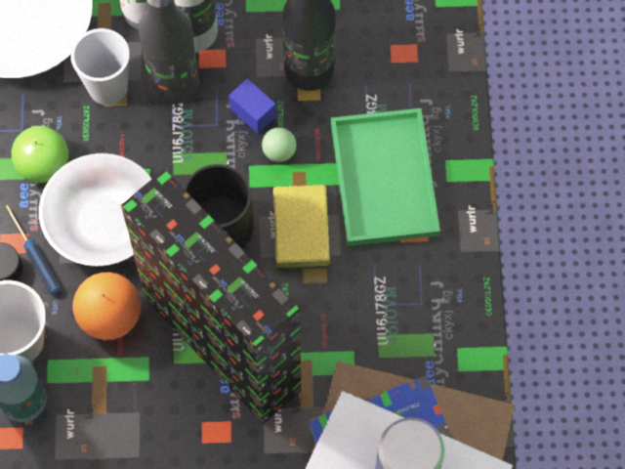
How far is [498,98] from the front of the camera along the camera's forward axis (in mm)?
3017

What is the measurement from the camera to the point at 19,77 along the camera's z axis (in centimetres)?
207.6

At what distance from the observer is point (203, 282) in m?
1.728

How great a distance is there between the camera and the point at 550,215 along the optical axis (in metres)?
2.940

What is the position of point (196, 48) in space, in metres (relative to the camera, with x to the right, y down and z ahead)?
(-0.139, -0.224, 2.130)

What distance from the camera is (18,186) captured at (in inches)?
81.76

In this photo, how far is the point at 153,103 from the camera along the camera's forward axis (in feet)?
6.940

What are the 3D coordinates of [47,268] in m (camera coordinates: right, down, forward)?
(-0.303, 0.038, 2.025)

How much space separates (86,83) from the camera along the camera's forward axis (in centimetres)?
205.7

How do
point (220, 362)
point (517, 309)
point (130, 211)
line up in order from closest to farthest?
point (130, 211) → point (220, 362) → point (517, 309)

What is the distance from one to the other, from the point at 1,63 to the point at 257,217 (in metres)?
0.366

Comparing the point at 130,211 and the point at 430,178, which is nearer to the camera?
the point at 130,211

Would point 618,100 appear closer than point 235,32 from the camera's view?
No

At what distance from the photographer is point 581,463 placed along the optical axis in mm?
2788

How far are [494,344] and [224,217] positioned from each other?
1.131 feet

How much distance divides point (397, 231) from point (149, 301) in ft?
0.975

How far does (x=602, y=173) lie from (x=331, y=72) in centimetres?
97.7
